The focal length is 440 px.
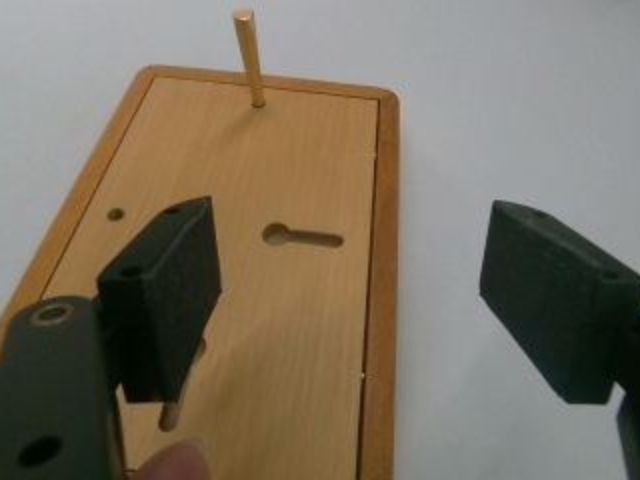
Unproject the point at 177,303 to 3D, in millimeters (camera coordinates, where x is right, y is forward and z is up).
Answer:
(-27, 82, -12)

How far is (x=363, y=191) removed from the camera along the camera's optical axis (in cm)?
16.7

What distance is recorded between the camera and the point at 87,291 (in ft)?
0.470

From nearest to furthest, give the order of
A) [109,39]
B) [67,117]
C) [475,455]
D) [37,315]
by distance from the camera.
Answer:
[37,315] < [475,455] < [67,117] < [109,39]

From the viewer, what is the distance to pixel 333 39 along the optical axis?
10.11 inches

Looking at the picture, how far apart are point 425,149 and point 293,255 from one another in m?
0.097

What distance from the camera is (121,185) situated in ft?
0.545

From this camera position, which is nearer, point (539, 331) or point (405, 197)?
point (539, 331)

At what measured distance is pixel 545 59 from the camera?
0.830ft

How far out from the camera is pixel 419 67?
0.244 m

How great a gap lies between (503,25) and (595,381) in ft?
0.853

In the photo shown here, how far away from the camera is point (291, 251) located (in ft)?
0.497

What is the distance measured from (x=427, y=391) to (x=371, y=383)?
26 millimetres

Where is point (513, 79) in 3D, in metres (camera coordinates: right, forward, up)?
(0.108, 0.241, 0.090)

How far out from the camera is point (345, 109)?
192mm

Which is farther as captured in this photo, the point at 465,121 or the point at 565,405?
the point at 465,121

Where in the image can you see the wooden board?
(229,271)
